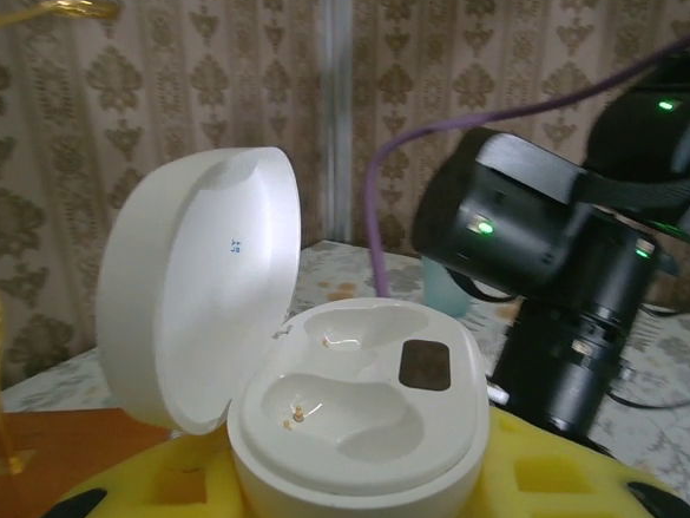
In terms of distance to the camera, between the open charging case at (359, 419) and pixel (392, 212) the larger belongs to pixel (392, 212).
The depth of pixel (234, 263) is 8.7 centimeters.
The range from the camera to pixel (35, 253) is 48.8 centimeters.
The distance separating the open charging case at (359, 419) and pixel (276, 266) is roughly 4.4 centimeters.
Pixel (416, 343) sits 8.3 centimeters from the camera.
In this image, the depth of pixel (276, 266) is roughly 10.0 centimeters.
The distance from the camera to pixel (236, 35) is 66.5 centimeters.
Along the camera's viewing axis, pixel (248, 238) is 9.2 centimeters out.
